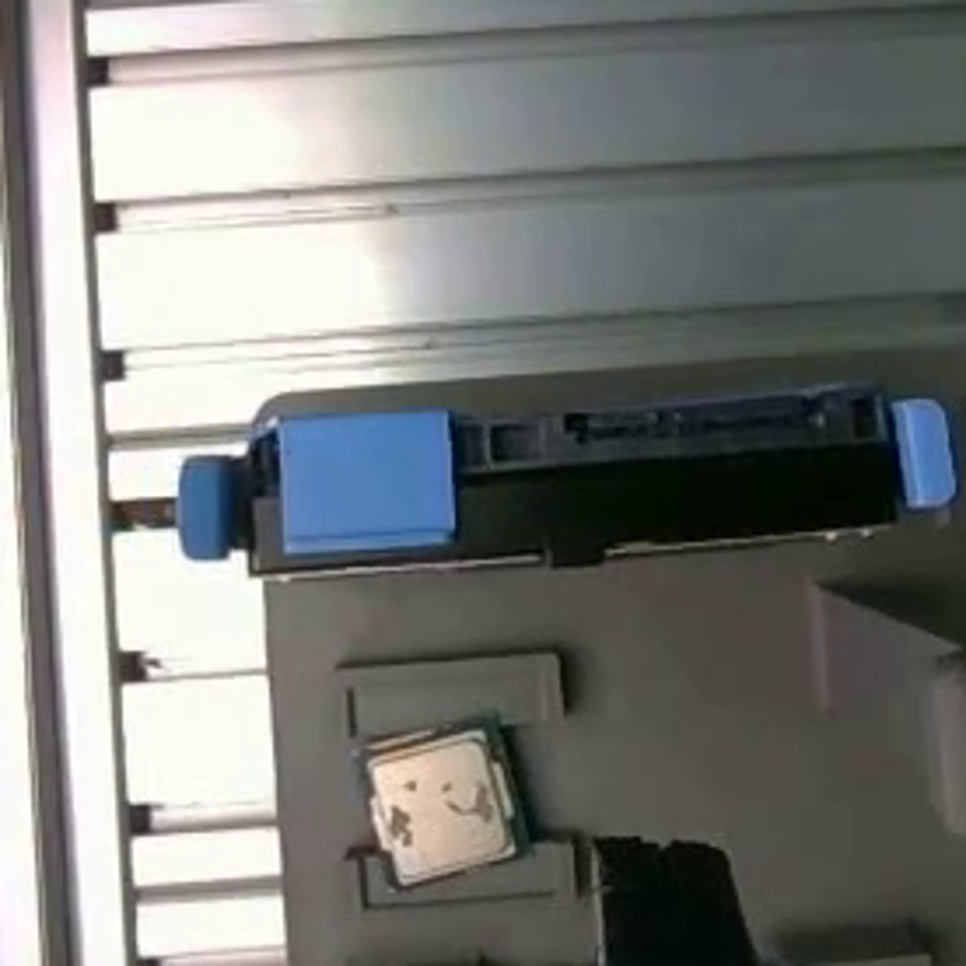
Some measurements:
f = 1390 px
Is the width of the processor chip above 2.9 in?
No.
The processor chip — depth? A rough figure will do. Answer in a sentence.
Measured from the camera, the processor chip is 13 in away.
